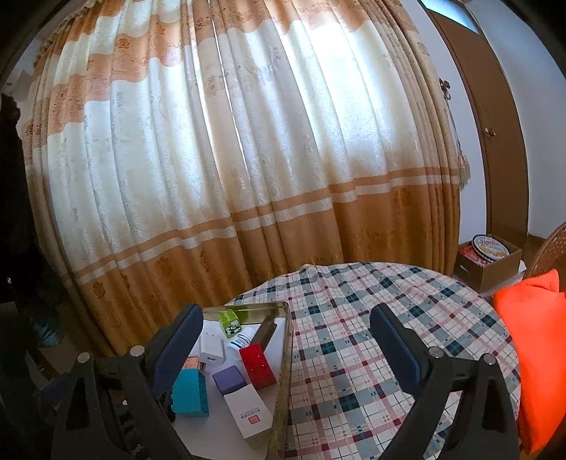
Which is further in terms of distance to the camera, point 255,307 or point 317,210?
point 317,210

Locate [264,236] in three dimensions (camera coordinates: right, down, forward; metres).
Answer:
(-0.069, -0.023, 0.697)

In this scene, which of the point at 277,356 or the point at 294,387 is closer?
the point at 294,387

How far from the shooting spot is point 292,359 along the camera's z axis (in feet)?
0.963

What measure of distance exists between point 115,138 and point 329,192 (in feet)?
2.554

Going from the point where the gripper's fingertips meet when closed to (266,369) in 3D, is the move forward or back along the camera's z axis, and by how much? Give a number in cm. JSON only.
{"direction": "forward", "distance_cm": 12.2}

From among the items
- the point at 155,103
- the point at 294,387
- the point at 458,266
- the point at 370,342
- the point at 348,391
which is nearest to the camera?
the point at 348,391

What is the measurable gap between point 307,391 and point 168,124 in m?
0.786

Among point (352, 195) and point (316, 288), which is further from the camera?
point (352, 195)

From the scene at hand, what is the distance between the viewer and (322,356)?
292 mm

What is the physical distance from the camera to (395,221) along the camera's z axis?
0.792 metres

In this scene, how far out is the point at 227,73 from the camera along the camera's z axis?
52.5 cm

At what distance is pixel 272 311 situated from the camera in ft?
1.261

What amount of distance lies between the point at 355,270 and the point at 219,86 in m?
0.682

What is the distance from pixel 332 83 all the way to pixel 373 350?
804 millimetres

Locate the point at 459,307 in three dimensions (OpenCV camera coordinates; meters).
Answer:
(0.285, 0.105, 0.261)

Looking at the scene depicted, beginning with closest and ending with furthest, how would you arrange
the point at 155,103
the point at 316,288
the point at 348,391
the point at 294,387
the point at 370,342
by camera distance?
the point at 348,391 < the point at 294,387 < the point at 370,342 < the point at 316,288 < the point at 155,103

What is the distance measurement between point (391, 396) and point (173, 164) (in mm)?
757

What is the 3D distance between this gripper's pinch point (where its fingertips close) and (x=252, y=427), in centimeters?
16.0

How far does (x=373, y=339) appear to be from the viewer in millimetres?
295

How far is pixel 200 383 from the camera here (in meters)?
0.227

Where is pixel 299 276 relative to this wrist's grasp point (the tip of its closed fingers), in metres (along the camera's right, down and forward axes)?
(0.033, 0.046, 0.411)

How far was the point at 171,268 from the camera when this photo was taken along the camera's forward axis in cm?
73.5

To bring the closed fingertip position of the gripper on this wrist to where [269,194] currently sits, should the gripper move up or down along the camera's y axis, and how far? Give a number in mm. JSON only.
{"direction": "up", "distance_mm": 189}

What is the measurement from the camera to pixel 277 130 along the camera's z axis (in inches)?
23.55

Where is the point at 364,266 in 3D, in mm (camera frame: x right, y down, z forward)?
(189, 54, 497)

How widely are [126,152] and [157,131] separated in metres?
0.156
